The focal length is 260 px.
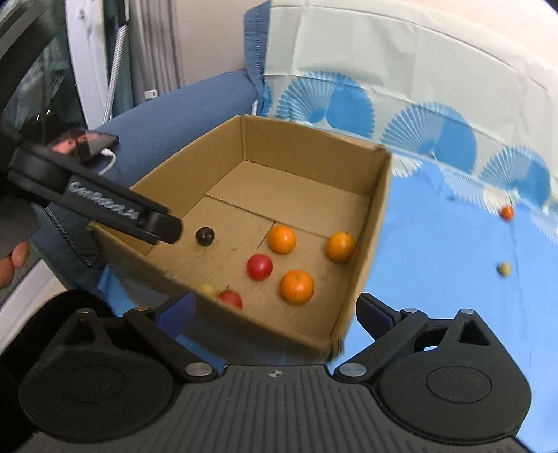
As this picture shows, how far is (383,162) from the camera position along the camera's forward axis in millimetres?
385

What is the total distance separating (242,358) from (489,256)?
463 millimetres

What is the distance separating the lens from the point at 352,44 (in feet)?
1.652

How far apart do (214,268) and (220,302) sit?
0.149m

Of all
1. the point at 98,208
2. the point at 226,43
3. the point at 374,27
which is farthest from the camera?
the point at 226,43

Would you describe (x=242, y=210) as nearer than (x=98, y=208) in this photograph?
No

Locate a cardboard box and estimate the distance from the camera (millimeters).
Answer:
(377, 223), 255 millimeters

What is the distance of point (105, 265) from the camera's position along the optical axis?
0.318m

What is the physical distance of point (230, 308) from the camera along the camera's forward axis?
7.18 inches

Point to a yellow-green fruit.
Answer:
(206, 288)

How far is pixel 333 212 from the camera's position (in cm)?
41.4

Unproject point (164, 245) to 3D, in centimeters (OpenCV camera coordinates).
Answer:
(-16.1, 1.6, 35.3)

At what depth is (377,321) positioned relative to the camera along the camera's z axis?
0.350 feet

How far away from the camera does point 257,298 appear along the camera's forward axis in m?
0.301

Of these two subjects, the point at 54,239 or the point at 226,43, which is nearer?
the point at 54,239

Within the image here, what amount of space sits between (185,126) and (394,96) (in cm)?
49.5

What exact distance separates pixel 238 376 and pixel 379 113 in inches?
26.57

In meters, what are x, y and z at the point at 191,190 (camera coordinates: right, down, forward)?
(-0.134, -0.068, 0.394)

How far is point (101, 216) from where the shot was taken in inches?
4.16
